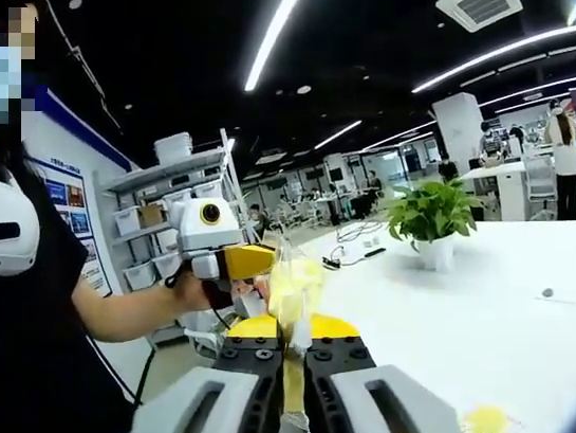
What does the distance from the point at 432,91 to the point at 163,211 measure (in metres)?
5.636

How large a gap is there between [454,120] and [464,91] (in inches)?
34.54

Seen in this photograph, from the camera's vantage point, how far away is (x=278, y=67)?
7.834ft

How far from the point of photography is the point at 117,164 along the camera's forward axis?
242.3 cm

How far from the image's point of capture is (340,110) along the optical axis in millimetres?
4235

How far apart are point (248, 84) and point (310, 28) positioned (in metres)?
1.004

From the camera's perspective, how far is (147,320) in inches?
10.93

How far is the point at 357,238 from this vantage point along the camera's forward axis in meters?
1.420

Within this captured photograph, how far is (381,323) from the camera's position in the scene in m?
0.521

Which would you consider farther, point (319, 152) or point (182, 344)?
point (319, 152)

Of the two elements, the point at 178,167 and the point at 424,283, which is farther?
the point at 178,167

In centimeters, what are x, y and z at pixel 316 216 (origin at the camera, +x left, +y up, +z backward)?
(-69.7, 0.1, -542.2)

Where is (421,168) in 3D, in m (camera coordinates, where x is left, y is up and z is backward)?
(-3.349, 1.204, -4.807)

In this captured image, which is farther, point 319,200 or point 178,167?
point 319,200

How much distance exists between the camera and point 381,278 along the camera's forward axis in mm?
773

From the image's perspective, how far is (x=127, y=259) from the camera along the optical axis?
1.968 meters

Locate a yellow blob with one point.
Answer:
(485, 421)

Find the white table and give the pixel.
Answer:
[483,305]

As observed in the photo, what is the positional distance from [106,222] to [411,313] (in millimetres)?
2529
